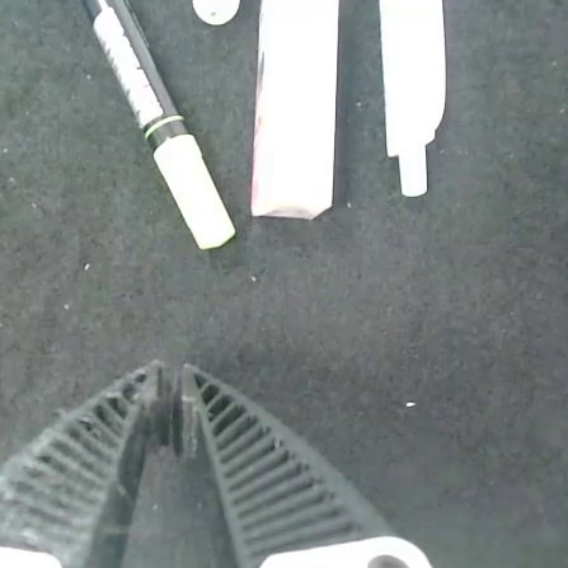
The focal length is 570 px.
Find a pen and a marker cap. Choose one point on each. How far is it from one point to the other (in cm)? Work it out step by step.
Pen: at (413, 88), depth ≈ 14.0 cm
Marker cap: at (195, 192), depth ≈ 13.5 cm
Offset in the image plane ≈ 5.9 cm
Depth offset = 14.0 − 13.5 = 0.5 cm
Straight-line distance = √(offset in the image plane² + depth offset²) = √(5.9² + 0.5²) = 5.9 cm
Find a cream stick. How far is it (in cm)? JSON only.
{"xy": [296, 106], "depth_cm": 12.9}
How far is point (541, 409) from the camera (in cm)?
13.9
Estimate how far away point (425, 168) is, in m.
0.143
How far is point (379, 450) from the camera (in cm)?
14.0
